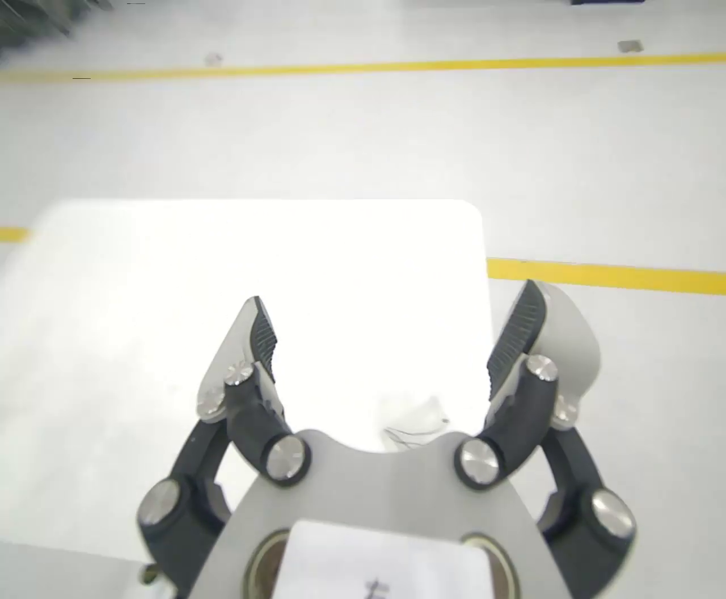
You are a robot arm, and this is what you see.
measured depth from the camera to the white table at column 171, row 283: 0.50 m
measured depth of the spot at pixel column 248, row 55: 1.97 m
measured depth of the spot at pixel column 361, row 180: 1.41 m
